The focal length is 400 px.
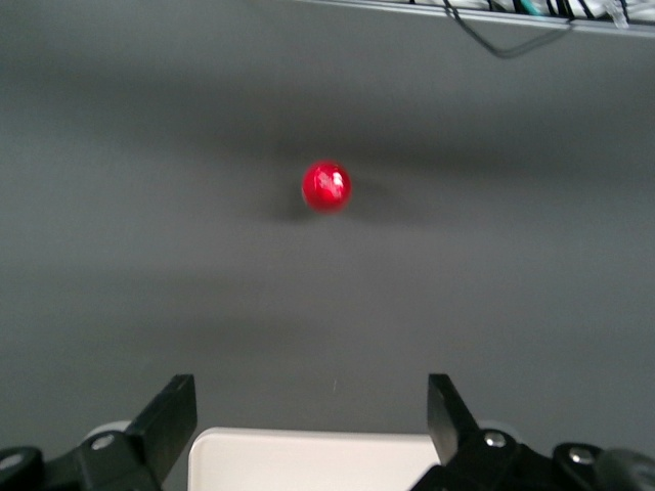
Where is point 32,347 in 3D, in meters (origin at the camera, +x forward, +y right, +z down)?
(0.487, -0.374, 0.126)

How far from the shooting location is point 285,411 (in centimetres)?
51.5

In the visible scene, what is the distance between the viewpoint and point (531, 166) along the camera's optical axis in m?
0.501

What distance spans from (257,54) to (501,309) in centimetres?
44.5

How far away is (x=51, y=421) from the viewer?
0.498 metres

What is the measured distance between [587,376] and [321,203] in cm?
44.9

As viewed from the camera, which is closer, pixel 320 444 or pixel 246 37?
pixel 246 37

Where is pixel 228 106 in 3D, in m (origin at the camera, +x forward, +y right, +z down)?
(0.473, -0.124, -0.168)

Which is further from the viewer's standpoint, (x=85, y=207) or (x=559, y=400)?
(x=559, y=400)

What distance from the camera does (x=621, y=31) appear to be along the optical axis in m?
0.493

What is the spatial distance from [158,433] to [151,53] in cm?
47.7

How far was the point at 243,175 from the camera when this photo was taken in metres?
0.481

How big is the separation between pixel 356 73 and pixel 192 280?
0.326 metres

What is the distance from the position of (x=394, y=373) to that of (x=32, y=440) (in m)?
0.471

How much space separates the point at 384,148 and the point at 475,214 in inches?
5.65

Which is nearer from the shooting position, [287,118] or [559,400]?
[287,118]

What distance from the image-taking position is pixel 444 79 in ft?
1.592

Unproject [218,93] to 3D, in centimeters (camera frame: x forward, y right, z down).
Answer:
(47.1, -13.6, -18.3)

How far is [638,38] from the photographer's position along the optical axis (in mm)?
494

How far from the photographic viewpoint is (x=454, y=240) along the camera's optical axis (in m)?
0.504

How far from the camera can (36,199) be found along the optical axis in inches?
18.44
